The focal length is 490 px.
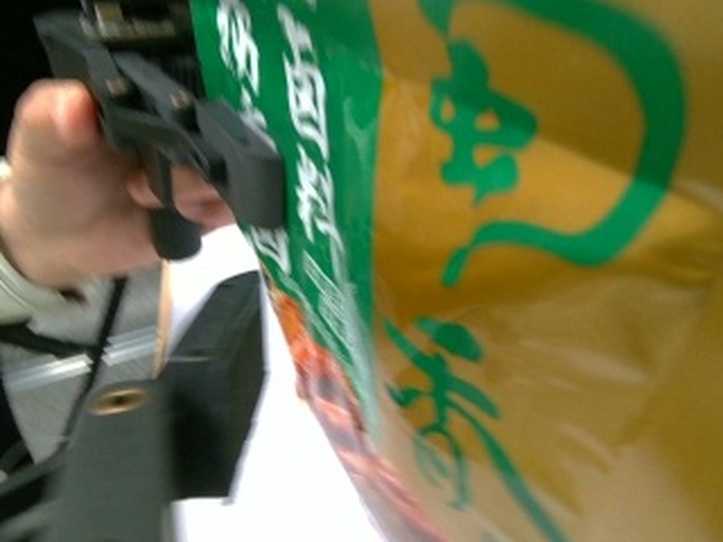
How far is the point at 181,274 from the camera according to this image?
1.281 ft

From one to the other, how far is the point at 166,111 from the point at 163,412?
0.105 m

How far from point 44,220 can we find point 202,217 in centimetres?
7.5

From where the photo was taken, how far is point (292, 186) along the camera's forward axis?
11.4 cm

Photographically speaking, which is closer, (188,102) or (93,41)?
(188,102)

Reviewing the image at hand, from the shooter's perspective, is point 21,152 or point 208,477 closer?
point 208,477

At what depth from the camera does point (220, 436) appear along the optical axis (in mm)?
72

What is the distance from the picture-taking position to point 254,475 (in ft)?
0.799

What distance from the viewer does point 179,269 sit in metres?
0.396

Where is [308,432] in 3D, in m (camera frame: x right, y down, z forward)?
(-0.028, 0.086, 0.259)

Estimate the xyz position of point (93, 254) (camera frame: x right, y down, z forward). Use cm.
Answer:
(-13.3, -0.8, 23.7)

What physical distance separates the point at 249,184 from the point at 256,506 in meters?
0.174

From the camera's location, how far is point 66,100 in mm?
161

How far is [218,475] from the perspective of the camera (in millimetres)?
71

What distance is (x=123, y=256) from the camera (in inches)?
9.38

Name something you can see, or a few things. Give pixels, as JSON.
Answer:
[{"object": "packet", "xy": [545, 281]}]

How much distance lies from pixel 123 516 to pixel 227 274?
345 mm

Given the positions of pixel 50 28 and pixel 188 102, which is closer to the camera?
pixel 188 102
